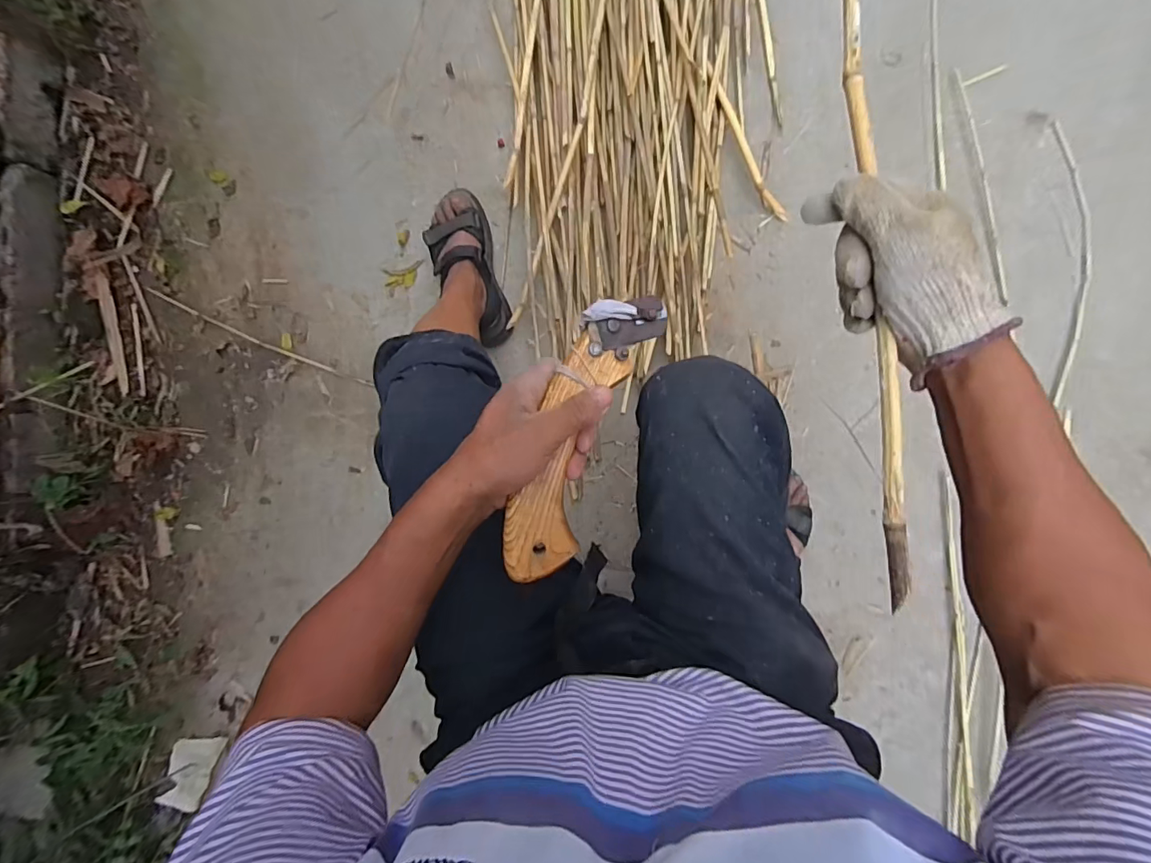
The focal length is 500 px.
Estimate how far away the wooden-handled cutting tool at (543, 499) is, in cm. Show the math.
Opposite edges: (629, 301), (519, 582)
Actual size parallel to the image plane: about 22.6 cm
Apparent size = sqrt((629 - 519)^2 + (582 - 301)^2) = 302 px
Distance = focal length * actual size / apparent size = 500 * 22.6 / 302 = 37.4 cm
